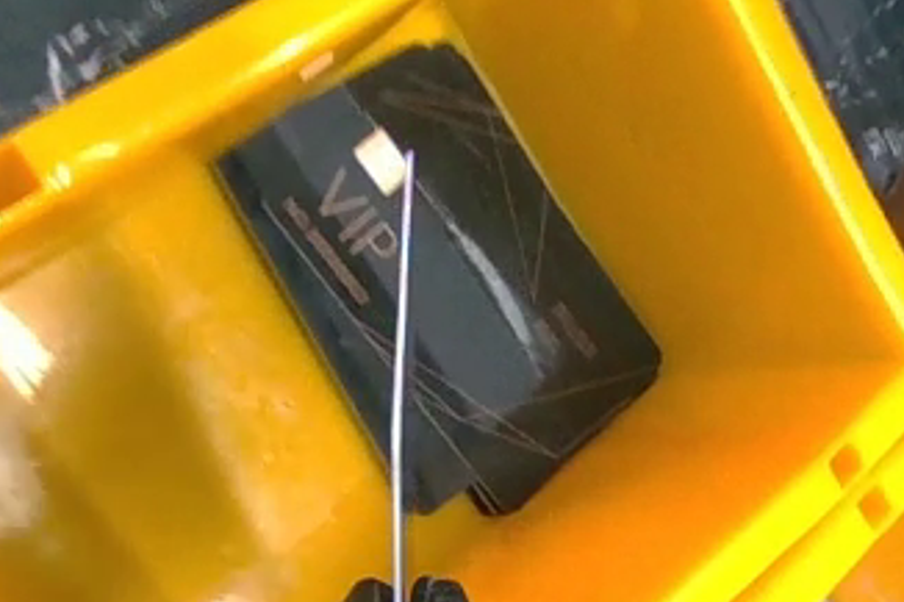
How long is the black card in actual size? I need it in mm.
~92 millimetres
